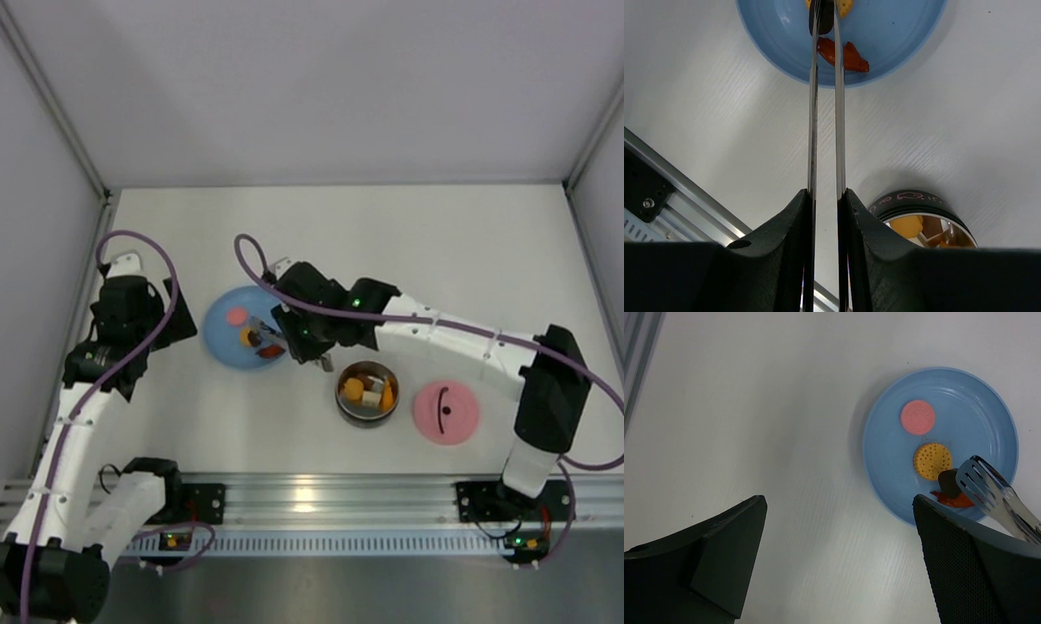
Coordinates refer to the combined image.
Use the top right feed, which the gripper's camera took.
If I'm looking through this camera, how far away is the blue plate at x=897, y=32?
250 millimeters.
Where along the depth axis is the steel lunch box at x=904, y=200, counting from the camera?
260 millimeters.
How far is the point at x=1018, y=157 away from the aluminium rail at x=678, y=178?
406 millimeters.
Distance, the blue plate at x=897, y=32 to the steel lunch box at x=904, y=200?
167 millimeters.
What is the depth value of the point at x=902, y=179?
291 millimeters.
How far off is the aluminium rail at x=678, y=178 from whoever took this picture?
333 millimeters.
